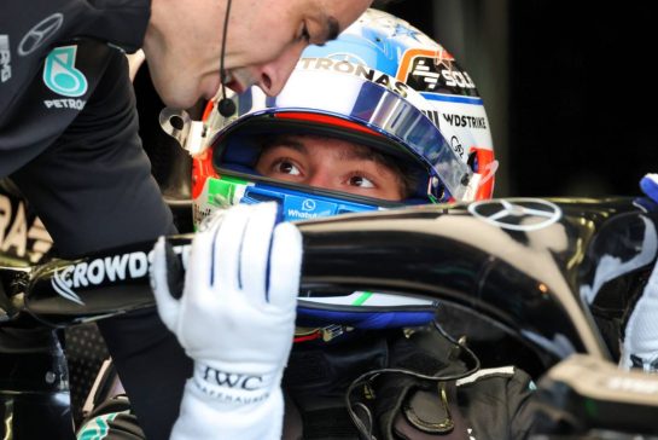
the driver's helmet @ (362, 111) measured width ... 0.27 m
